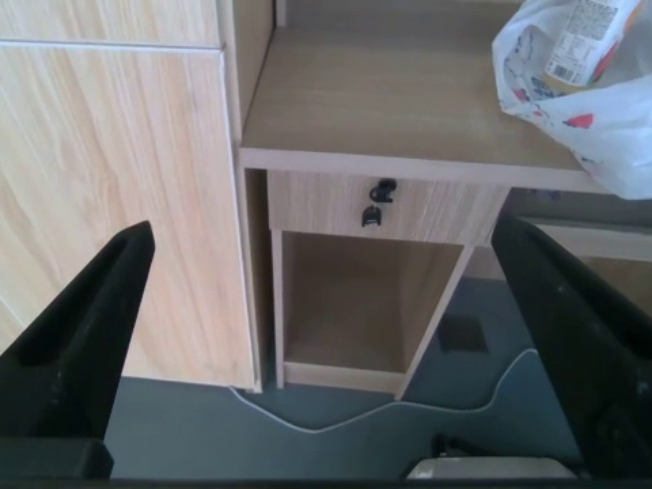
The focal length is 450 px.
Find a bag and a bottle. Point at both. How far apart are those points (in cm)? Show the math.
Bag: at (635, 124), depth ≈ 42.7 cm
Bottle: at (583, 67), depth ≈ 55.9 cm
Gap across the image ≈ 11.9 cm
Depth gap = 55.9 - 42.7 = 13.2 cm
Total distance = √(gap across the image² + depth gap²) = √(11.9² + 13.2²) = 17.8 cm
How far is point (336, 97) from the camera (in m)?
0.582
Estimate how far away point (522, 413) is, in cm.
100.7
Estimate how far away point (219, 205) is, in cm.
58.1
